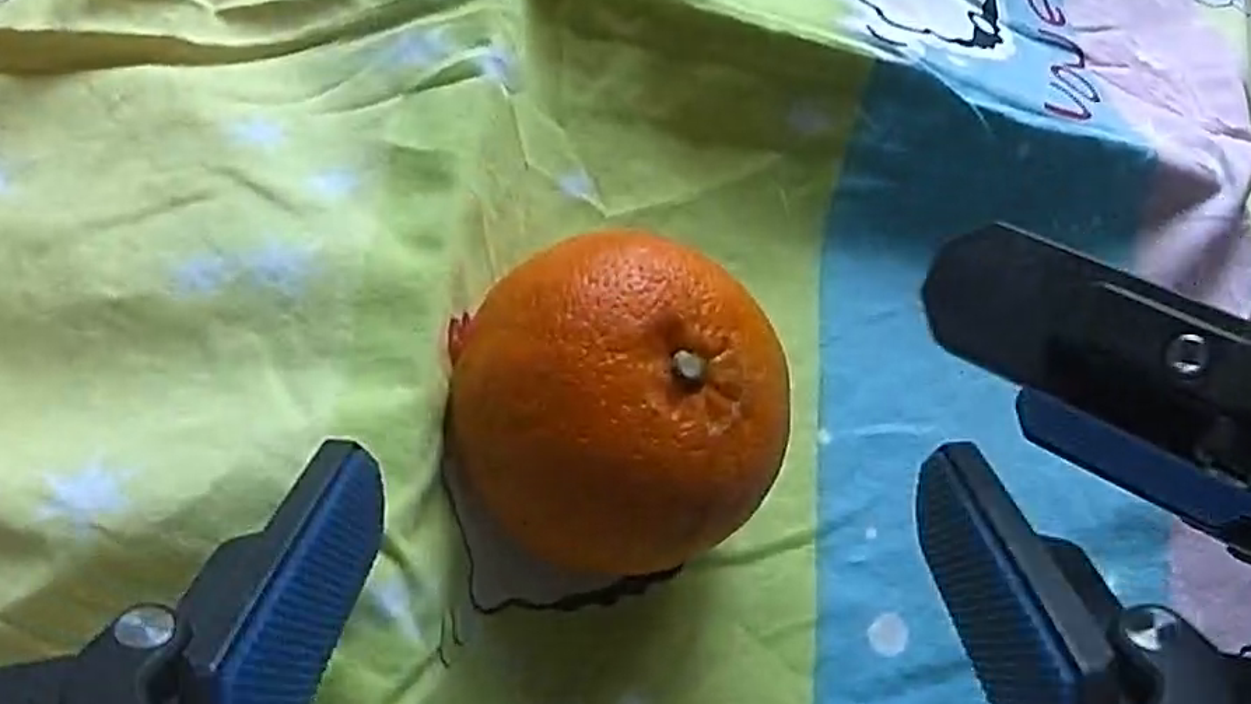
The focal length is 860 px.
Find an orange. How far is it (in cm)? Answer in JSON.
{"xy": [623, 379], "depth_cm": 13.5}
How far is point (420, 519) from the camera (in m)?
0.13
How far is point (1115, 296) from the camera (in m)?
0.09
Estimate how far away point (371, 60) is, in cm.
18.7
